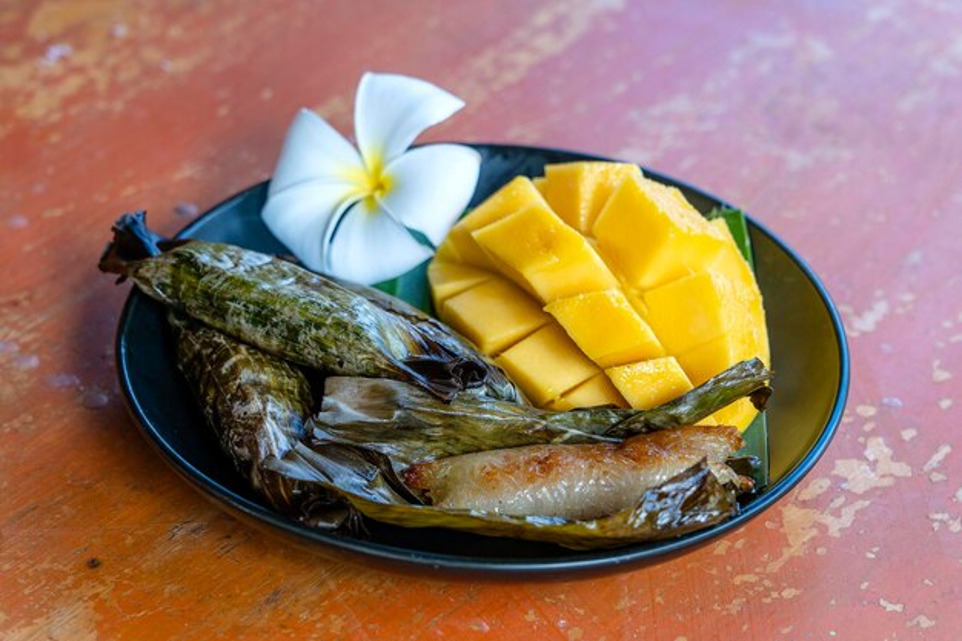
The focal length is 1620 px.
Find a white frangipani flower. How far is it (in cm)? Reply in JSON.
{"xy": [371, 183], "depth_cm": 57.2}
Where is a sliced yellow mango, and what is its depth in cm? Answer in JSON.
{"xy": [601, 291], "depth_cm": 50.9}
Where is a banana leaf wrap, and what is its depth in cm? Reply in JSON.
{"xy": [581, 535], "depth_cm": 43.5}
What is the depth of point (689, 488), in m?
0.435
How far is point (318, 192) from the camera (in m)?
0.561
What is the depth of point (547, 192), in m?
0.555
